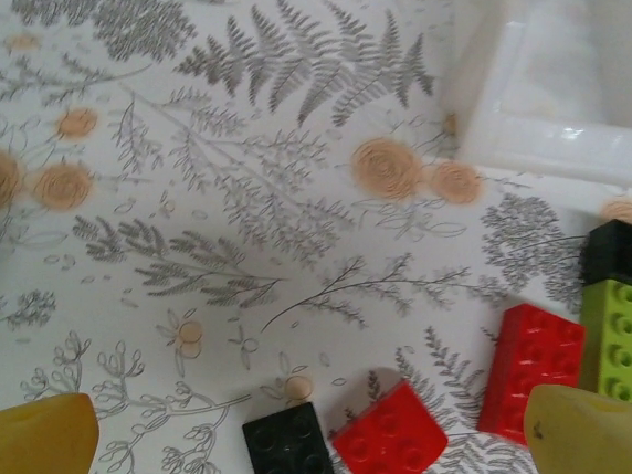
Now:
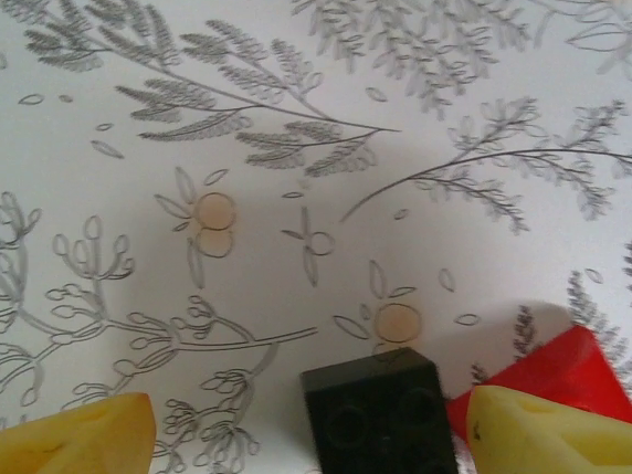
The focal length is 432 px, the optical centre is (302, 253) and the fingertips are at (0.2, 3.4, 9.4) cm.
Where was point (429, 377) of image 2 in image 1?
[308, 409]
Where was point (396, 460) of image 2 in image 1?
[292, 456]
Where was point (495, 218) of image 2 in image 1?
[349, 321]
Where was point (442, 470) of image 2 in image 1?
[317, 459]
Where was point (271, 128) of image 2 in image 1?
[219, 284]
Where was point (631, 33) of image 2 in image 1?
[409, 218]
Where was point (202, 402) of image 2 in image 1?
[185, 447]
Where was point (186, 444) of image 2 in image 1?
out of view
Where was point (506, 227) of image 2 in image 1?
[355, 326]
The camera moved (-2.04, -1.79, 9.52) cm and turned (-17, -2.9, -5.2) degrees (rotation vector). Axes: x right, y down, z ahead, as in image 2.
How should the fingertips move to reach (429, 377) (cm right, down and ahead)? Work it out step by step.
Match in image 1: (308, 409)
Lens distortion: small
Corrected for the turn = (308, 409) rotated by (17, 2.9, 5.2) degrees = (321, 276)
Parallax in x = 321 - 429 = -108 px
Pixels from centre = 321 - 302 = 19 px
Depth = (focal length * move right - pixels from centre * move ahead) / parallax = (432 * (-2.04) - 19 * 9.52) / (-108) = (-881.28 - 180.88) / (-108) = -1062.16 / (-108) = 9.8 cm
Right of the camera = (x - centre x) * depth / focal length = (429 - 302) * 9.8 / 432 = 2.9 cm
Down from the camera = (y - centre y) * depth / focal length = (377 - 253) * 9.8 / 432 = 2.8 cm
From the fingertips = (right, down, depth) - fingertips = (2.9, 2.8, 9.8) - (0.2, 3.4, 9.4) = (2.7, -0.6, 0.4) cm
Between the fingers? maybe
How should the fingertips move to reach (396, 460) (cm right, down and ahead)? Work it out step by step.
Match in image 1: (292, 456)
Lens distortion: small
Corrected for the turn = (292, 456) rotated by (17, 2.9, 5.2) degrees = (303, 314)
Parallax in y = 314 - 460 = -146 px
Pixels from centre = 314 - 253 = 61 px
Depth = (focal length * move down - pixels from centre * move ahead) / parallax = (432 * (-1.79) - 61 * 9.52) / (-146) = (-773.28 - 580.72) / (-146) = -1354 / (-146) = 9.3 cm
Right of the camera = (x - centre x) * depth / focal length = (396 - 302) * 9.3 / 432 = 2.0 cm
Down from the camera = (y - centre y) * depth / focal length = (460 - 253) * 9.3 / 432 = 4.5 cm
From the fingertips = (right, down, depth) - fingertips = (2.0, 4.5, 9.3) - (0.2, 3.4, 9.4) = (1.8, 1.1, -0.1) cm
Between the fingers? yes
